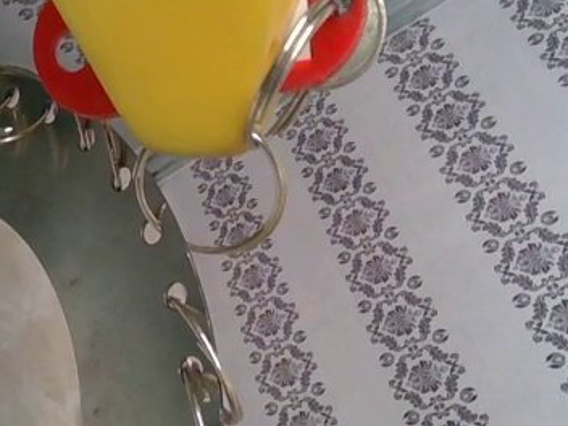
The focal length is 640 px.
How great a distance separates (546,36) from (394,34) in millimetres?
163

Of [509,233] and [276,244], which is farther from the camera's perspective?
[276,244]

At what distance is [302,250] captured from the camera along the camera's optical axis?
72.6 centimetres

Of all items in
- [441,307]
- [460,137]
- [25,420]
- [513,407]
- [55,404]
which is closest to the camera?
[25,420]

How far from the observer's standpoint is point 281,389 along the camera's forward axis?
2.207 ft

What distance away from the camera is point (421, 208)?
2.250ft

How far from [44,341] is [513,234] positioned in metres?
0.442

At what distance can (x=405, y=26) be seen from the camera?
77.9cm

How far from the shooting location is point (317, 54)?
0.089 m

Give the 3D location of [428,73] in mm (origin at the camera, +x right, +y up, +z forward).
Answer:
(157, 154, 743)

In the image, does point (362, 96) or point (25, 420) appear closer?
point (25, 420)

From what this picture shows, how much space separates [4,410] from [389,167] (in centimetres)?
47.8

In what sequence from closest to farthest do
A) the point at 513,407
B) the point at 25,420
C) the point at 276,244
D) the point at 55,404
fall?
1. the point at 25,420
2. the point at 55,404
3. the point at 513,407
4. the point at 276,244

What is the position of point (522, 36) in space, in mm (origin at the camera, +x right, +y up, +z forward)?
(244, 183, 710)

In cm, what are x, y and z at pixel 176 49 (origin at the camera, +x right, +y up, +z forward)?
(-1.3, 2.0, 7.8)

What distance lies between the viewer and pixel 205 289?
761 mm

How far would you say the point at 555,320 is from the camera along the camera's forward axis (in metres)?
0.592

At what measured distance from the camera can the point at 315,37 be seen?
0.089 meters

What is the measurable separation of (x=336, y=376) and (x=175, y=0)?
615mm

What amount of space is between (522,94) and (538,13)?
3.69 inches

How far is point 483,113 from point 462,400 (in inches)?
11.58

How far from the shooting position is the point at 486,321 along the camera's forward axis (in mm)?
616

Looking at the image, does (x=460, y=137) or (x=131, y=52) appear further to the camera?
(x=460, y=137)
